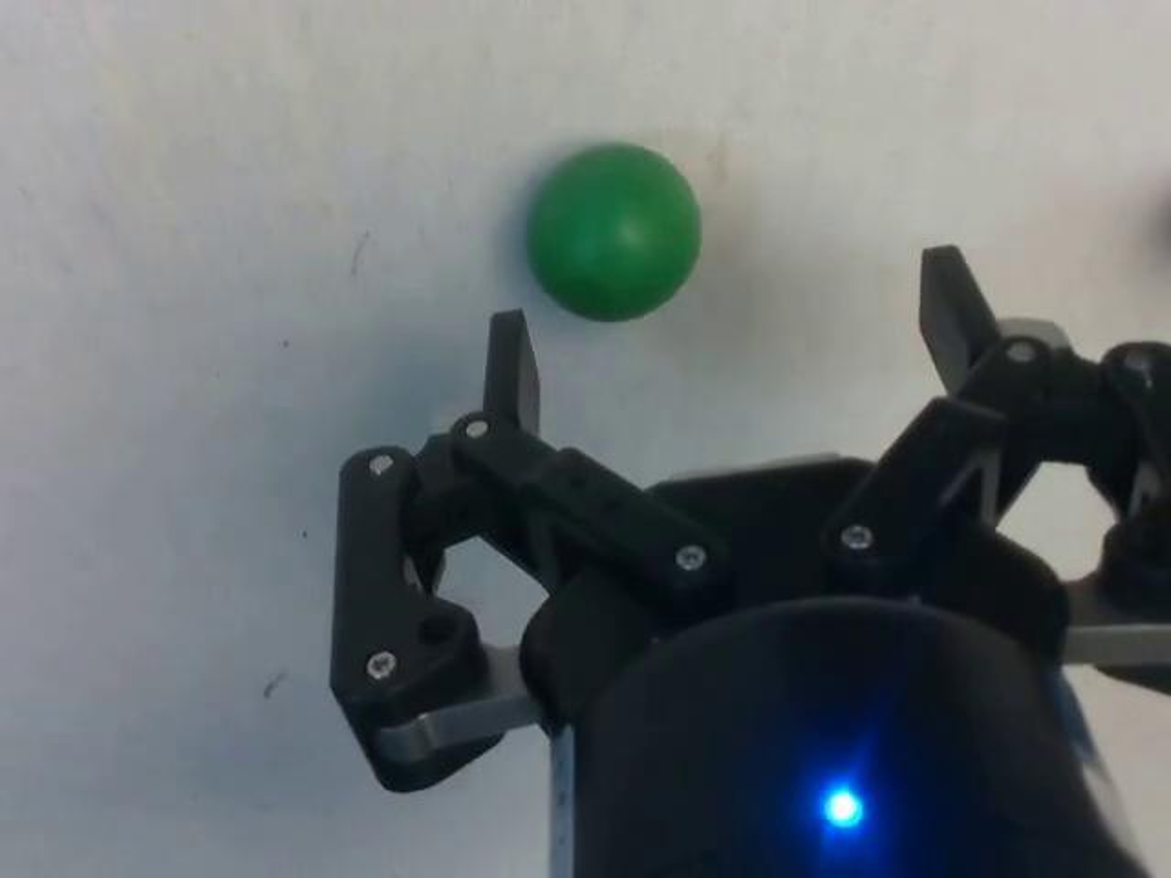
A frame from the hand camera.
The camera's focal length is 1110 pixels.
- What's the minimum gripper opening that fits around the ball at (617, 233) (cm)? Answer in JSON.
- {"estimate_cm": 4.3}
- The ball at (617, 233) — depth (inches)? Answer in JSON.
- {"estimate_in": 10.2}
